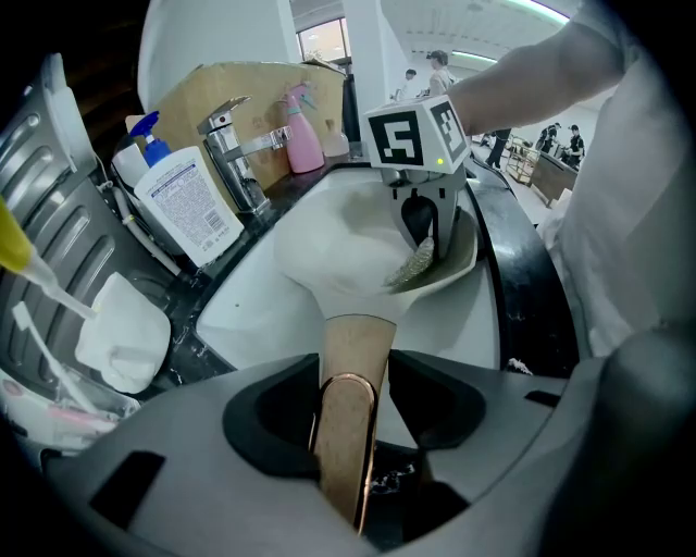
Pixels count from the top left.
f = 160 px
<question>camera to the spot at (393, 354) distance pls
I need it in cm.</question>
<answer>9.2 cm</answer>
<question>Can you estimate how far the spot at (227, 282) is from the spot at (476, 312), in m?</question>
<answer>0.287 m</answer>
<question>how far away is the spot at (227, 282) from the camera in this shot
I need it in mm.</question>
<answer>194 mm</answer>
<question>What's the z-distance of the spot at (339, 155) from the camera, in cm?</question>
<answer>42.0 cm</answer>
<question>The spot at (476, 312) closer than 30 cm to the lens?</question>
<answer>Yes</answer>
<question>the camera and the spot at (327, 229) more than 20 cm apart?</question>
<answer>Yes</answer>
